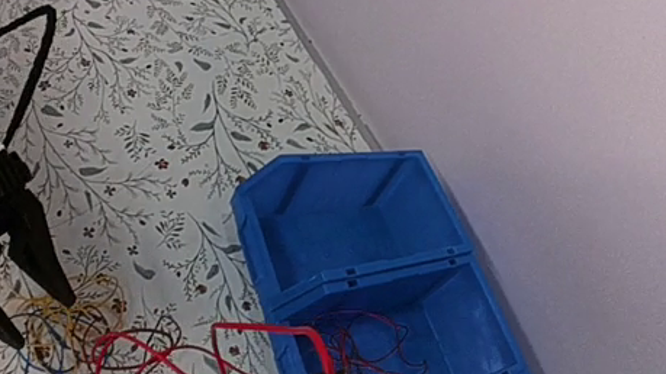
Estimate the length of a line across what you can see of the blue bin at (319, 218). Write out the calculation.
Physical span ~ 24.8 cm
Edge pixels: (242, 242), (440, 185)
Span in the image = sqrt((440 - 242)**2 + (242 - 185)**2) = 206 px
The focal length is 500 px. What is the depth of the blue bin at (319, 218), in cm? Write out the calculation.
Depth = focal length * physical span / span in the image = 500 * 24.8 / 206 = 60.2 cm
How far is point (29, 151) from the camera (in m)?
0.53
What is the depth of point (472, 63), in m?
0.63
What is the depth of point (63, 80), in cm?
62.2
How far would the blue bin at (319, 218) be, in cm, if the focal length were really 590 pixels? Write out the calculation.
Depth = focal length * physical span / span in the image = 590 * 24.8 / 206 = 71.0 cm
